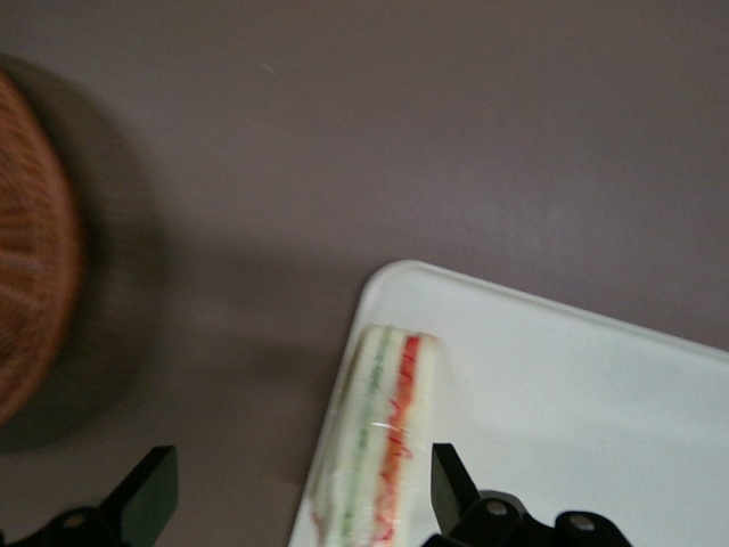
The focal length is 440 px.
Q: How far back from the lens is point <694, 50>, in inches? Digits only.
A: 11.7
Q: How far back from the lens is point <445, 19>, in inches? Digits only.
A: 11.9
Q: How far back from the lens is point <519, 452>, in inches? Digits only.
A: 12.7
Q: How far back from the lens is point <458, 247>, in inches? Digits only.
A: 12.4
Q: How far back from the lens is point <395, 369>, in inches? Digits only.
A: 11.8
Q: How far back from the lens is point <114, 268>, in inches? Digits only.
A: 12.7
